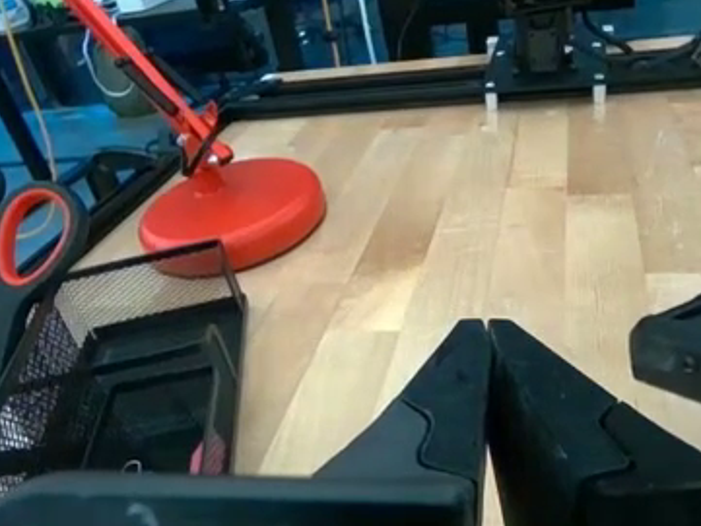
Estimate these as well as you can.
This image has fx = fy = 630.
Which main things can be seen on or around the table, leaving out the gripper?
A red lamp, a black mesh organizer, scissors with red-lined handles, and black metal rails.
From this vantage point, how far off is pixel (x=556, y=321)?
351 mm
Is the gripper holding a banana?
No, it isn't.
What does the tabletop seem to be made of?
It seems to be made of light-coloured wood.
